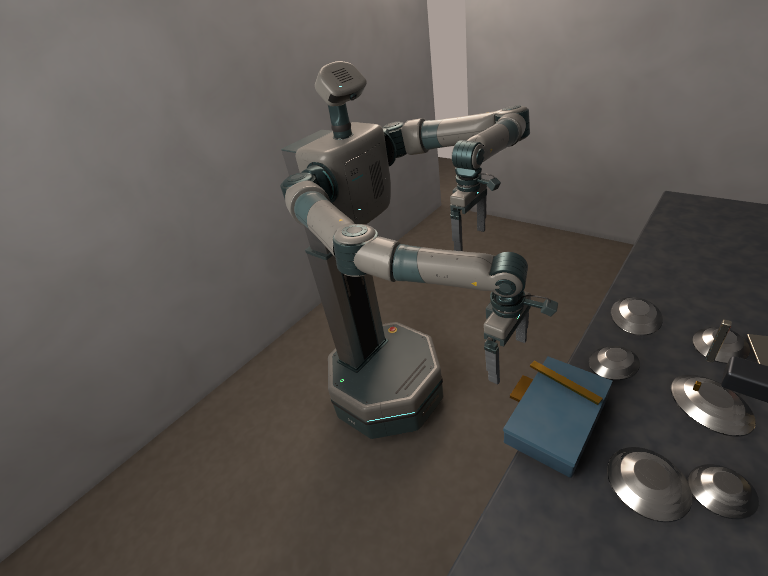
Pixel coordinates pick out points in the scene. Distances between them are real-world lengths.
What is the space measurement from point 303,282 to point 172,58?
4.620 feet

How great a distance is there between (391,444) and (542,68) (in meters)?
2.470

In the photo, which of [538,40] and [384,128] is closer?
[384,128]

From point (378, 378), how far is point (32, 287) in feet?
4.778

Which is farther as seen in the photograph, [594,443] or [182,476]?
[182,476]

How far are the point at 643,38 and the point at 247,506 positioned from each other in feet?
10.254

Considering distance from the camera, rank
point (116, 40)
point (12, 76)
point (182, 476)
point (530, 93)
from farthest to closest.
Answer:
point (530, 93) → point (182, 476) → point (116, 40) → point (12, 76)

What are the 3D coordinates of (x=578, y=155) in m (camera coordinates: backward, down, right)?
(-2.843, -0.902, 1.325)

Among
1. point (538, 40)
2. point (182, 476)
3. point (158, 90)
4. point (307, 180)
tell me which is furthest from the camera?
point (538, 40)

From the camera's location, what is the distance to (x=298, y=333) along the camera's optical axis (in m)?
2.725

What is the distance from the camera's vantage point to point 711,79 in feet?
7.240

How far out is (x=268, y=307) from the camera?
101.78 inches

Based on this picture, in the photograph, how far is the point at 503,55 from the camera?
9.142 feet

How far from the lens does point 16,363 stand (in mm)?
1657

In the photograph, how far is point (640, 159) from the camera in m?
2.623

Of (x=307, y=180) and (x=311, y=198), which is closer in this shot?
(x=311, y=198)

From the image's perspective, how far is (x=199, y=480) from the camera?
1991mm

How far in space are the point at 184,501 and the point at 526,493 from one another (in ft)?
5.507

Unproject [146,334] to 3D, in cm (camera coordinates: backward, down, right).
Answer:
(-203.3, 22.7, -115.7)

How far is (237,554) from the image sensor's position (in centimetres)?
170.2

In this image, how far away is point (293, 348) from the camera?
8.592 ft

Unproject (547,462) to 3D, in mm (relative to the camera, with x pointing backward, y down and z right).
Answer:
(-933, 390, 366)

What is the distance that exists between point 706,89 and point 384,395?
235.1 centimetres
